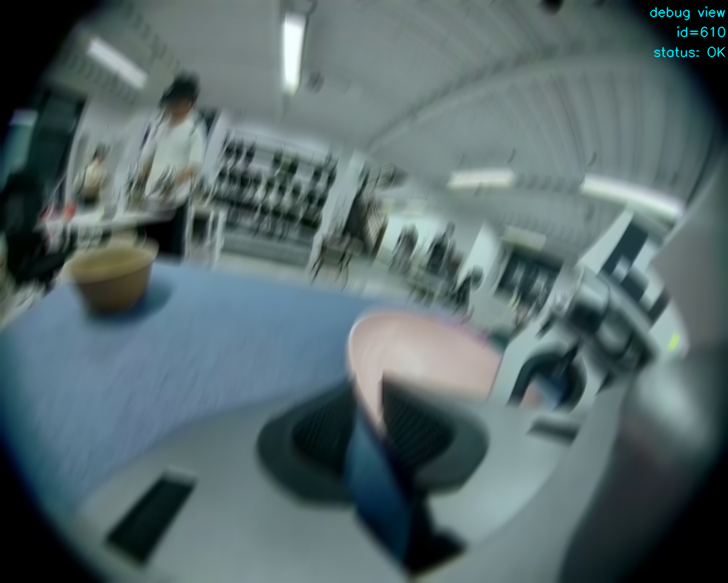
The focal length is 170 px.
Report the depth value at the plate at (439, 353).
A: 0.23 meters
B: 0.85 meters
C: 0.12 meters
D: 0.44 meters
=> A: 0.23 meters
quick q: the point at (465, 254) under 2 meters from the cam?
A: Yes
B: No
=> B: No
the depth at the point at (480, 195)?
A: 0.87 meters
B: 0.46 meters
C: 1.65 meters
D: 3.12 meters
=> D: 3.12 meters
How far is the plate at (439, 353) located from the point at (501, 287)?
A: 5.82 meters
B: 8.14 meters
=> A: 5.82 meters
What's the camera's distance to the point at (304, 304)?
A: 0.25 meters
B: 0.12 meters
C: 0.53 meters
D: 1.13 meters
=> A: 0.25 meters
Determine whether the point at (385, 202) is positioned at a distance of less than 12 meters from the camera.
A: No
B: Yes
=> B: Yes
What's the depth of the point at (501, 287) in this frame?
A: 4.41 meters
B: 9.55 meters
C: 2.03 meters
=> A: 4.41 meters
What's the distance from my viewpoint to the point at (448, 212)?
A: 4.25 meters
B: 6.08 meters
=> A: 4.25 meters
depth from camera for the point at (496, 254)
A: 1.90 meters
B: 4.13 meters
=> B: 4.13 meters
